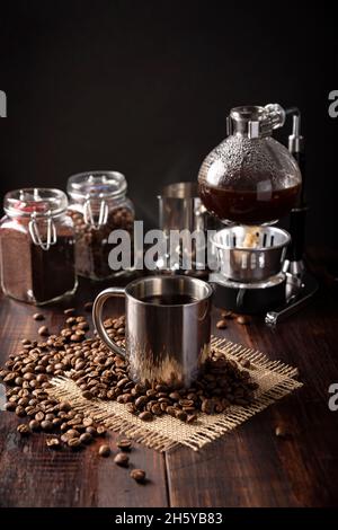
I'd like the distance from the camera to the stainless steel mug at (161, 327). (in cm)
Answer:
116.6 centimeters
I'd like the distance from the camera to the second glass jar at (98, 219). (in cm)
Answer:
142.8 centimeters
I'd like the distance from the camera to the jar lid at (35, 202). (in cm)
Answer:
135.9 centimeters
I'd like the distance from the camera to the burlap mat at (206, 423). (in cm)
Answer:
113.9 centimeters
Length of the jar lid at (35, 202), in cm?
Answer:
6.8 centimeters
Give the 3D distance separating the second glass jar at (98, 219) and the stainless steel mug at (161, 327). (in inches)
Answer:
11.5 inches
